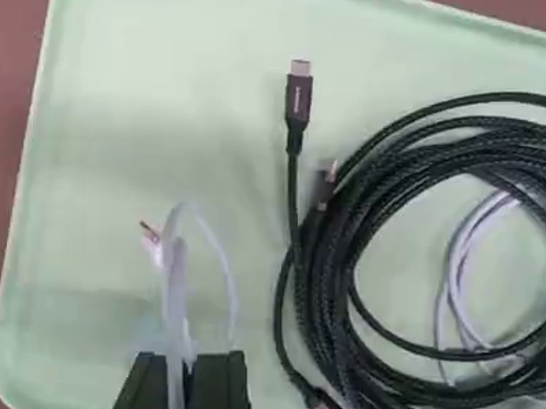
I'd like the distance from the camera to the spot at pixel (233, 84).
~27.3 centimetres
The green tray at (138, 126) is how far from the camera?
~27.2 centimetres
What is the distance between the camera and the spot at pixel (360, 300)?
~29.5 centimetres
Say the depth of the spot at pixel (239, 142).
~27.8 centimetres
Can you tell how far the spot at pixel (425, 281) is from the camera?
~30.1 centimetres
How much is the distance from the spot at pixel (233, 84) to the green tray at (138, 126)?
~5.3 centimetres
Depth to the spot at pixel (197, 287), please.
~28.9 centimetres
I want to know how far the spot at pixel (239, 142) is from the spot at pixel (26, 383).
~18.1 centimetres
